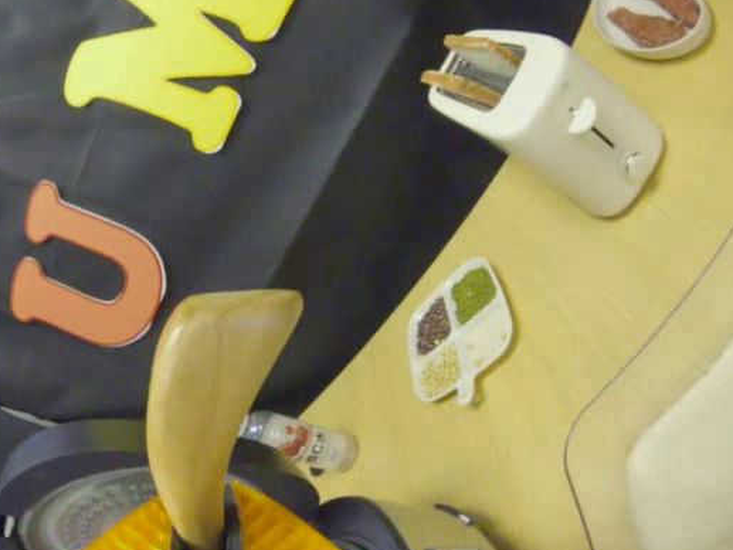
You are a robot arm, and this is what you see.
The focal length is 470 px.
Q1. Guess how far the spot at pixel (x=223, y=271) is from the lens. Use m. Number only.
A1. 0.685

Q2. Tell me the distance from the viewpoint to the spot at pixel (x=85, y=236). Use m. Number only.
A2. 0.616

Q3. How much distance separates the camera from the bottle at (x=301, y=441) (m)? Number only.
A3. 0.527

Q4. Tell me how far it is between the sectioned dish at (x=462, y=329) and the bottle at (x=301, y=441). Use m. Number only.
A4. 0.257

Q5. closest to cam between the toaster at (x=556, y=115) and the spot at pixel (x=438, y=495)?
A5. toaster at (x=556, y=115)

